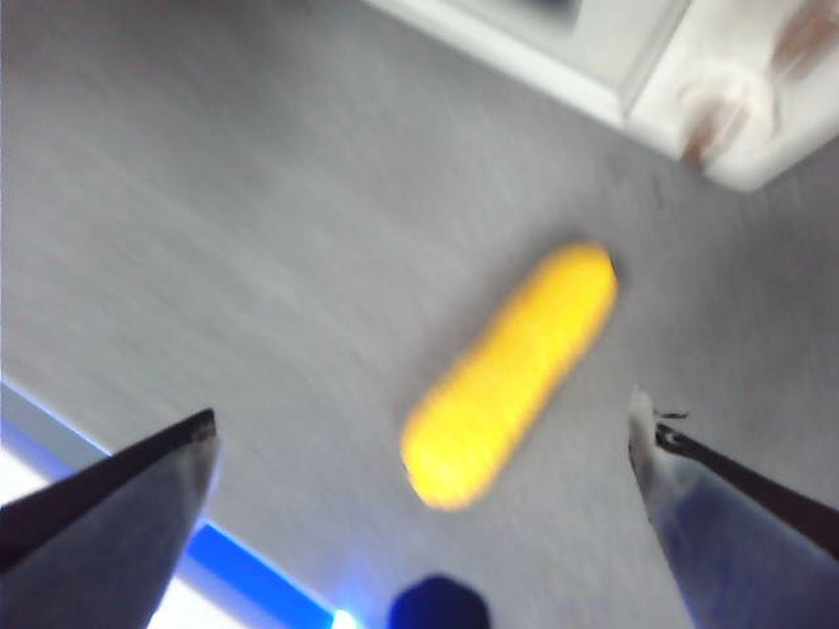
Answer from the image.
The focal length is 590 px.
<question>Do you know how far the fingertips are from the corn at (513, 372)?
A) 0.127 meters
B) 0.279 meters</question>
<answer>A</answer>
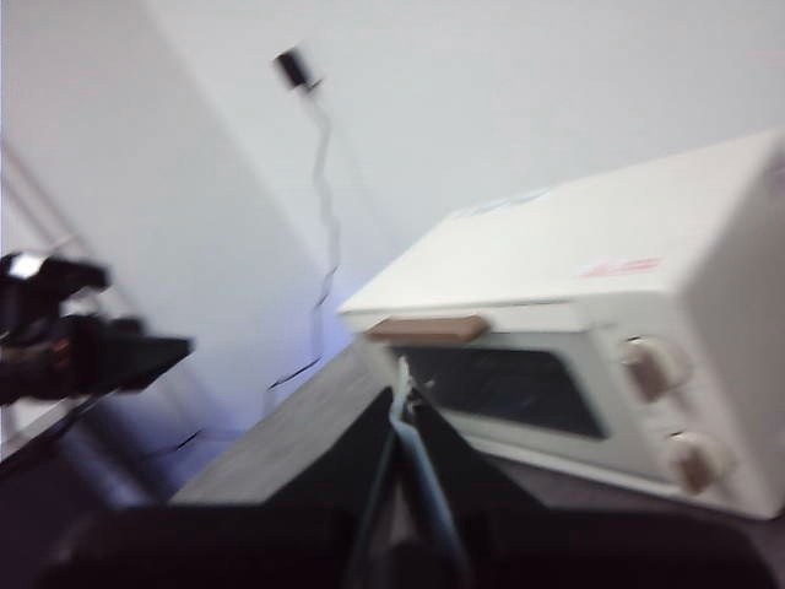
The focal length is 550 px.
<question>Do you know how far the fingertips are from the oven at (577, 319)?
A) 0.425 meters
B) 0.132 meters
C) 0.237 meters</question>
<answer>C</answer>
